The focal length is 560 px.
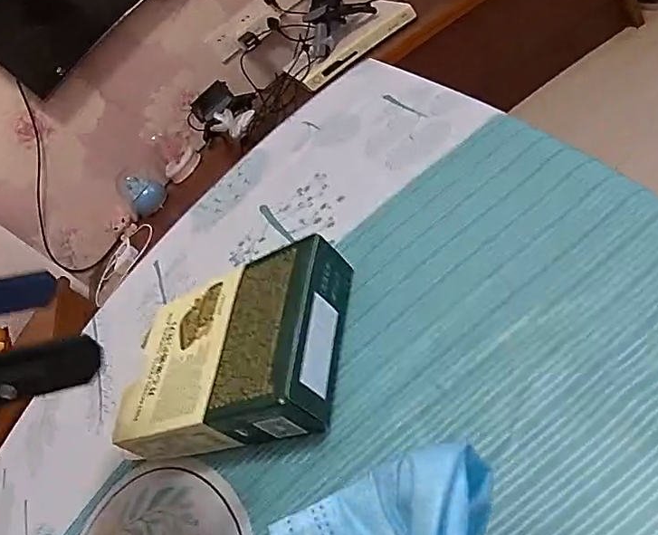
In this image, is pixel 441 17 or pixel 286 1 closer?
pixel 441 17

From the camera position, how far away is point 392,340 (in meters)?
0.234

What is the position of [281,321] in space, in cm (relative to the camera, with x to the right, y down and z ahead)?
(-2.1, 2.3, 23.9)

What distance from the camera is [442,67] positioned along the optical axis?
1314mm

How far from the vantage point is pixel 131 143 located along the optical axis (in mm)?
1513

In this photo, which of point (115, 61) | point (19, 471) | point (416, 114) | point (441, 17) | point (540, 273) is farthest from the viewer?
point (115, 61)

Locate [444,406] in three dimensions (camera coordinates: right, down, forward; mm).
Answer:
(43, 51, 196)

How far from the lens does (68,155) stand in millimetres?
1454

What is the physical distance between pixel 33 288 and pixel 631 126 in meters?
1.287

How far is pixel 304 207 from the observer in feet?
1.166

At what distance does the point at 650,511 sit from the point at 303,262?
0.178 m

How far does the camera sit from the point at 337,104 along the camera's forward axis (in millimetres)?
434

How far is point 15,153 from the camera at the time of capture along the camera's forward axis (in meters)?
1.386

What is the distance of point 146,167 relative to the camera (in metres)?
1.563

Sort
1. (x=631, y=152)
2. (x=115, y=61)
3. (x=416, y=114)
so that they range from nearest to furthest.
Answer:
(x=416, y=114) → (x=631, y=152) → (x=115, y=61)

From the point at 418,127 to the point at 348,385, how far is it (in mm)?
178

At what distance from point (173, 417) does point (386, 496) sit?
0.162m

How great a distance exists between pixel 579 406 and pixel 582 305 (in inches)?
1.62

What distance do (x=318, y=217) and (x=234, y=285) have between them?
7.7cm

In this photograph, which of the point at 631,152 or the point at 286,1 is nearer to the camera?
the point at 631,152

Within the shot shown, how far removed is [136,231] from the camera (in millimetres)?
1527

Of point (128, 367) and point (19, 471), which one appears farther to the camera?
point (19, 471)

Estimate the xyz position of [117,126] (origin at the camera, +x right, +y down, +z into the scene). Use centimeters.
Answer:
(-60.4, -42.9, 147.5)
